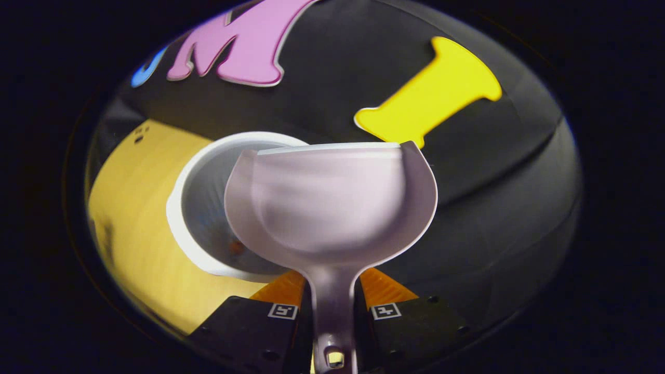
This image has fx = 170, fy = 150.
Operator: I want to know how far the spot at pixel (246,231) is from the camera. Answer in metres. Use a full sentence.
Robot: The scene depth at the spot at pixel (246,231) is 0.13 m.
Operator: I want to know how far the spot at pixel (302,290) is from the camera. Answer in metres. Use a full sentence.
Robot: The scene depth at the spot at pixel (302,290) is 0.09 m.
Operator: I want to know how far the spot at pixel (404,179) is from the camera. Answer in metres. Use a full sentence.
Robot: The scene depth at the spot at pixel (404,179) is 0.17 m.
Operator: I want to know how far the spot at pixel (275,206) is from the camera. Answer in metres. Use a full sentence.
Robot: The scene depth at the spot at pixel (275,206) is 0.17 m.
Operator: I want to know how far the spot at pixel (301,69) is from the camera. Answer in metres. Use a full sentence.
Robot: The scene depth at the spot at pixel (301,69) is 0.23 m.
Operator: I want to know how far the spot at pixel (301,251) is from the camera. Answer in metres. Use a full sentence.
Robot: The scene depth at the spot at pixel (301,251) is 0.15 m.
